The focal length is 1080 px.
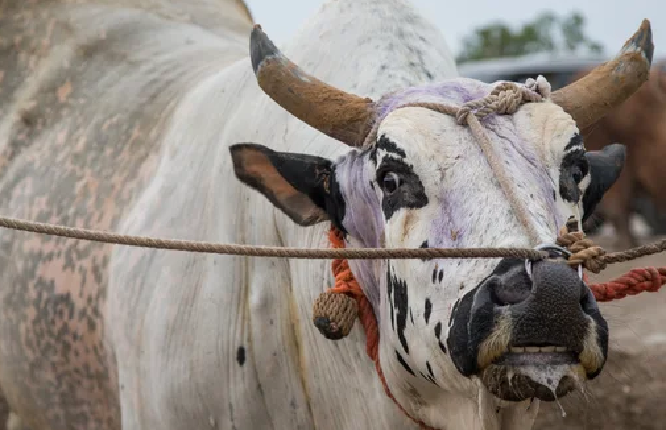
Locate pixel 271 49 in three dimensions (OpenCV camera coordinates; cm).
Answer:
(-15, -39, 256)

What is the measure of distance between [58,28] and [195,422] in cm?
211

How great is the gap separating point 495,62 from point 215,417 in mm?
11320

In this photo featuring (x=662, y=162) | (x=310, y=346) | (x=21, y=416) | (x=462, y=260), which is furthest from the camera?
(x=662, y=162)

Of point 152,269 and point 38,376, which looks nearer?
point 152,269

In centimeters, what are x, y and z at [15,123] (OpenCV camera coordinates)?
(-124, -36, 425)

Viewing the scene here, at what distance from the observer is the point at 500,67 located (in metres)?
13.1

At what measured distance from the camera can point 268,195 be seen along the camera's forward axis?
2.68 meters

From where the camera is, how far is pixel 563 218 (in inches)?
89.4

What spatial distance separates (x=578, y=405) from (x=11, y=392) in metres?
2.43

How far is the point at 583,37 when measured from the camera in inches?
649

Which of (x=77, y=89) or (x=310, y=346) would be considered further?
(x=77, y=89)

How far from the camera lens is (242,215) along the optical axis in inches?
118

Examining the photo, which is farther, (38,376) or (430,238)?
(38,376)

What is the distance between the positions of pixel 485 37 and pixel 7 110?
13473mm

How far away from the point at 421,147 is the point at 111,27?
2339 millimetres

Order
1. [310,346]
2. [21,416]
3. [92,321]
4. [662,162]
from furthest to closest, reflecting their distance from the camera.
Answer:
[662,162] > [21,416] > [92,321] > [310,346]

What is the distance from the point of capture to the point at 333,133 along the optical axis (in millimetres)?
2552

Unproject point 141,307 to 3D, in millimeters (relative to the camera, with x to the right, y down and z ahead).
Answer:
(-548, 267, 3099)

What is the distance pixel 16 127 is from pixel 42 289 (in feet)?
2.80

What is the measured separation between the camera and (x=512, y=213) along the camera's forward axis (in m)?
2.18

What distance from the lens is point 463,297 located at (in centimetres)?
215

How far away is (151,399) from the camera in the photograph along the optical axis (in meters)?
3.01
